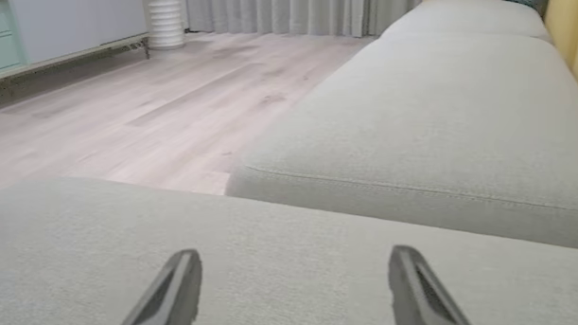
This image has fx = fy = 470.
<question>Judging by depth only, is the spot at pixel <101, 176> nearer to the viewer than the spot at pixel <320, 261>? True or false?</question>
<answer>false</answer>
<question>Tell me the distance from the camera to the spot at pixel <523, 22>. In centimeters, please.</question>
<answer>174cm</answer>
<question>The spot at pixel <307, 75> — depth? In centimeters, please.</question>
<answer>267cm</answer>
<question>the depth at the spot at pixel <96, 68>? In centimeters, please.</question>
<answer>308cm</answer>
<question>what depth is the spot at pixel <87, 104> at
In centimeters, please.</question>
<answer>232cm</answer>
